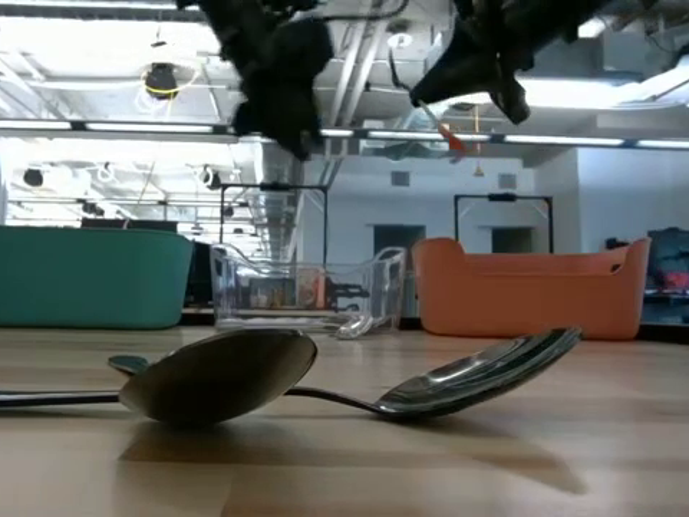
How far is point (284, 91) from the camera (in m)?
0.450
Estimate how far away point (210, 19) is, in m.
0.481
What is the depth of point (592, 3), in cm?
39.5
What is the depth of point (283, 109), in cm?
46.0
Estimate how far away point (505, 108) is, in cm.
49.8
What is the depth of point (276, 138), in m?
0.507
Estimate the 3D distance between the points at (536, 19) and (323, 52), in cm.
20.3
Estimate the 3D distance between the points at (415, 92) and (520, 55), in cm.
9.4
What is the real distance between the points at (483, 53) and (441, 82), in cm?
4.2
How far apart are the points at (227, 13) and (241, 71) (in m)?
0.055
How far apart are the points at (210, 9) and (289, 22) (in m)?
0.119
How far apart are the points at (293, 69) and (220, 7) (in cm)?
10.7
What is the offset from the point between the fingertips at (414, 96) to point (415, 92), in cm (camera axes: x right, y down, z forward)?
0.0, -0.2, -0.6
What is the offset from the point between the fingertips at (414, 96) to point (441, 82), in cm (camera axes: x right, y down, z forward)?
1.9, -0.5, -2.3
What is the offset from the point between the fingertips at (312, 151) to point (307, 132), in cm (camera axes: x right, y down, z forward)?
-0.6, -1.2, -2.8
